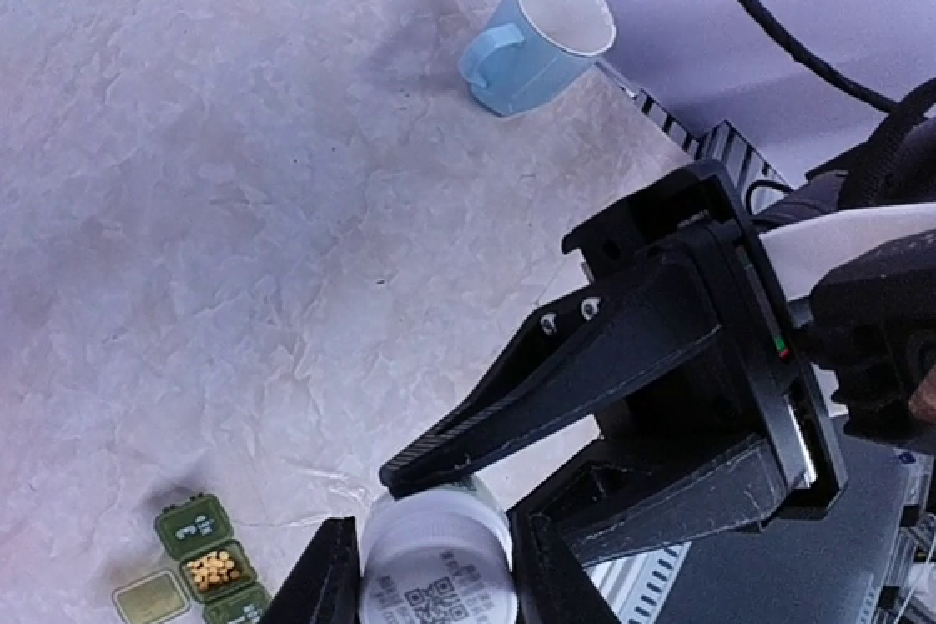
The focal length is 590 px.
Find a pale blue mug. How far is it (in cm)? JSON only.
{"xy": [519, 77], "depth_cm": 41.0}
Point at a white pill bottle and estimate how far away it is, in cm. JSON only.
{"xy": [437, 583], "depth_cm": 8.1}
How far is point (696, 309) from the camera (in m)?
0.118
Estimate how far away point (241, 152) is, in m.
0.386
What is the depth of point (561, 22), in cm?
41.0
